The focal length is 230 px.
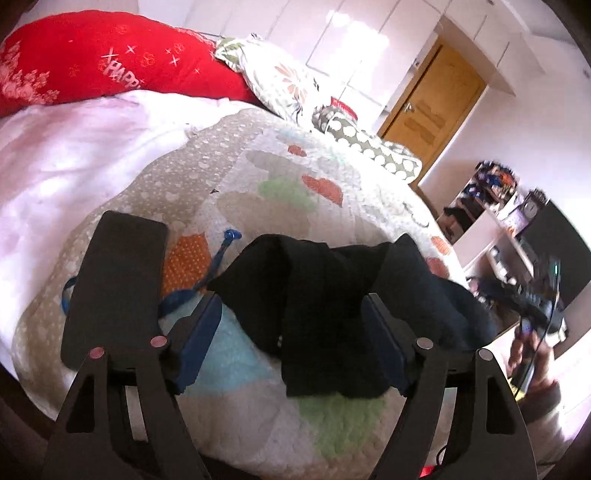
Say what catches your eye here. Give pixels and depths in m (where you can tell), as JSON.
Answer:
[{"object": "patterned quilted bedspread", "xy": [274, 173], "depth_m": 0.392}, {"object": "folded dark navy cloth pants", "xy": [330, 294]}]

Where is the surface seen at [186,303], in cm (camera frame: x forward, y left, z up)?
(17.0, 8.9, -5.2)

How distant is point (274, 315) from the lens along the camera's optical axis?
184mm

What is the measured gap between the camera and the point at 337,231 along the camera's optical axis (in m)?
0.352

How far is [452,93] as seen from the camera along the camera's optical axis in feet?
6.746

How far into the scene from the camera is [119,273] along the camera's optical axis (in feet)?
0.488

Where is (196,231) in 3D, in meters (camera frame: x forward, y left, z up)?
(0.231, 0.105, 0.009)

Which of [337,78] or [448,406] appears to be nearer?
[448,406]

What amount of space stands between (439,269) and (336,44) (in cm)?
208.1

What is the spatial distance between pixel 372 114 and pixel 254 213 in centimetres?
219.1

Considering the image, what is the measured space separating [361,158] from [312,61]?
5.265 ft

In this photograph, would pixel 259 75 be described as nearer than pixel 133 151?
No

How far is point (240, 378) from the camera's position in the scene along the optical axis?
15.0cm

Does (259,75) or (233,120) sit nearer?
(233,120)

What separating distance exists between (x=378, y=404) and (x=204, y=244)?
0.241 m

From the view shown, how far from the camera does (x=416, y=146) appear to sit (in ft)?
8.704

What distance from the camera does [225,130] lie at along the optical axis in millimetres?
425

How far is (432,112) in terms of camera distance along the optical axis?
2302 millimetres
